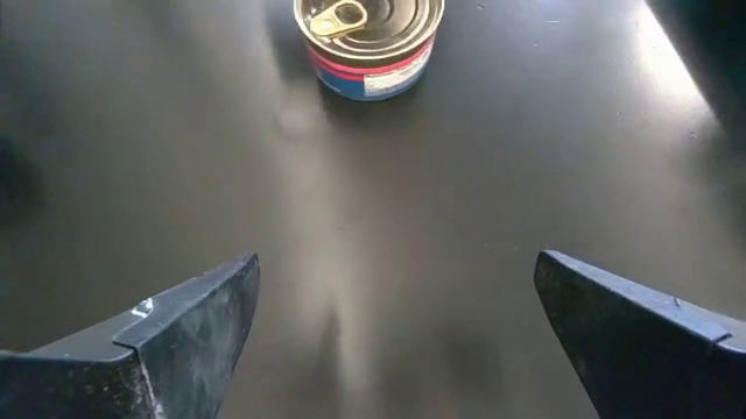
the tin located at (368, 35) offset from fingertips (cm; positive means right and down and forward)	[-1.2, -7.3, 13.5]
